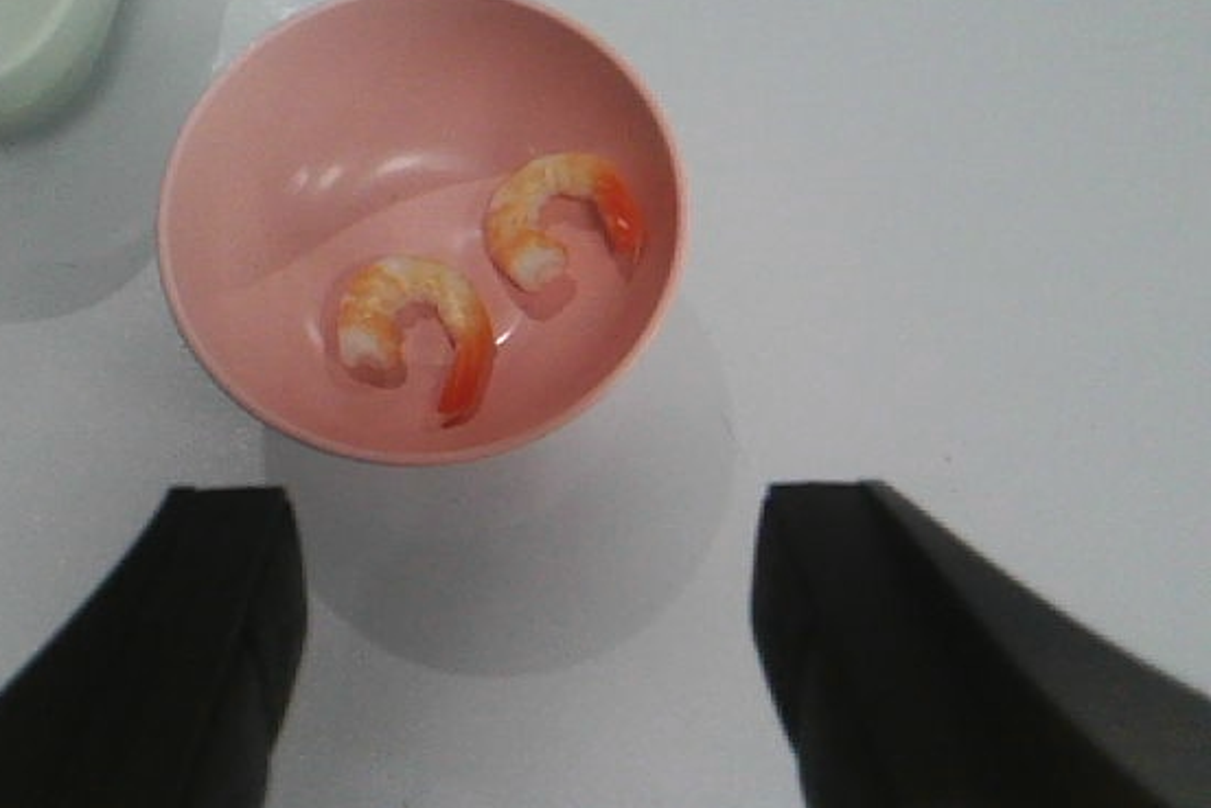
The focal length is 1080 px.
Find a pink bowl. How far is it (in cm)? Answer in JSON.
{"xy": [358, 136], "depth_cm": 32.2}
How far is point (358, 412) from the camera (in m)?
0.301
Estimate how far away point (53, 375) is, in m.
0.322
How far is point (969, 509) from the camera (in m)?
0.304
